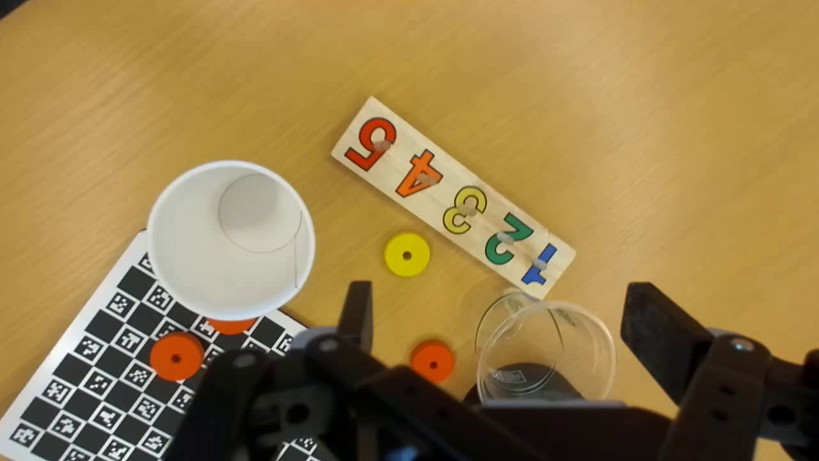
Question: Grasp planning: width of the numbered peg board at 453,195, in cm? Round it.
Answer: 5 centimetres

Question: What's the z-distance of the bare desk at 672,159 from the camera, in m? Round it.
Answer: 0.41 metres

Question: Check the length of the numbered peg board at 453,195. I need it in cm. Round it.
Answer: 22 centimetres

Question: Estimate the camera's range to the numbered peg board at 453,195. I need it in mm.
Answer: 371 millimetres

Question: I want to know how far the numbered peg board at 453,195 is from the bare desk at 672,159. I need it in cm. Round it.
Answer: 20 centimetres

